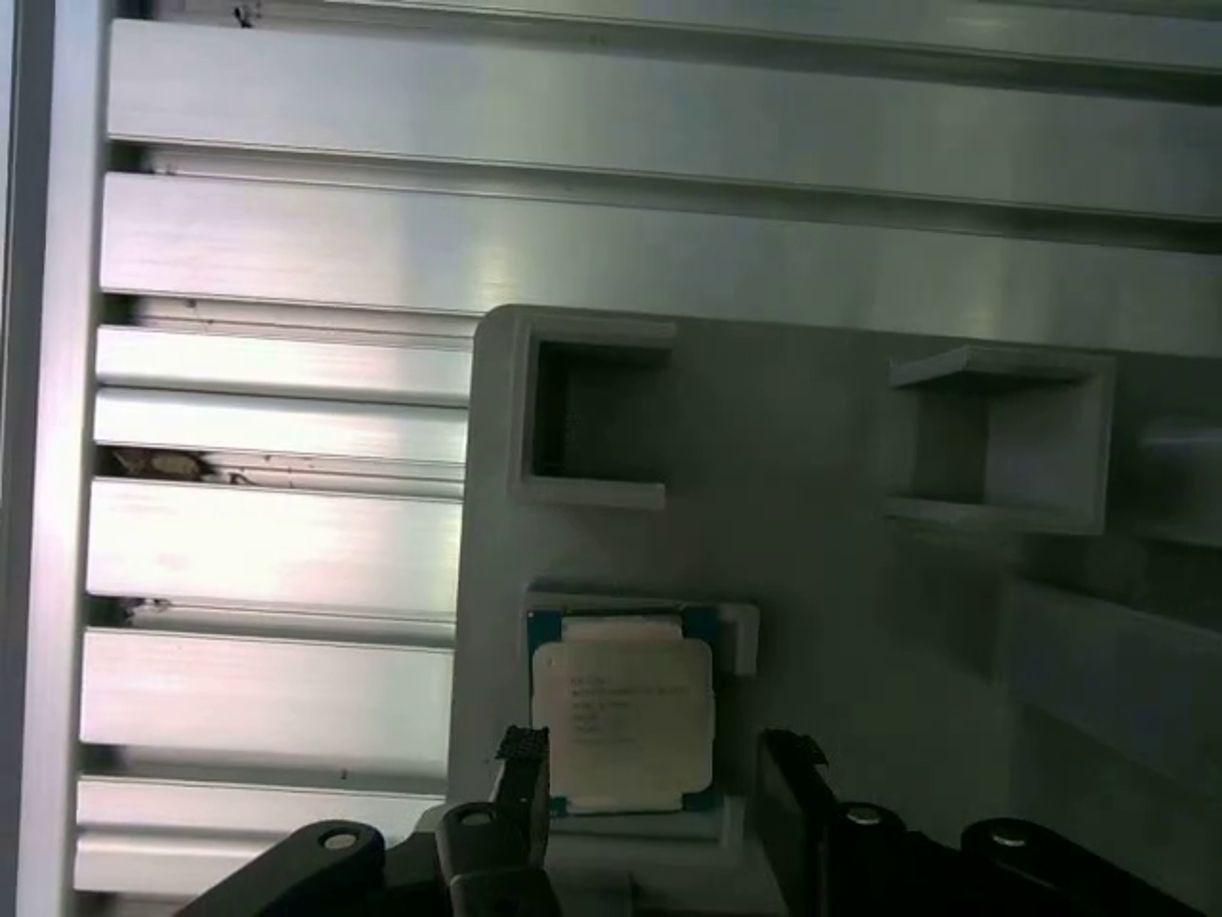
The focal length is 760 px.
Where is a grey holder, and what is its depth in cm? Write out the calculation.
Location: (1012, 425)
Opposite edges: (913, 433), (1107, 446)
Size in pixels = sqrt((1107 - 913)^2 + (446 - 433)^2) = 194 px
Actual size: about 4.7 cm
Depth = focal length * actual size / size in pixels = 760 * 4.7 / 194 = 18.4 cm
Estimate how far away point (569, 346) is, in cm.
16.5
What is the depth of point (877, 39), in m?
0.198
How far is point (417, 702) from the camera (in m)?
0.199
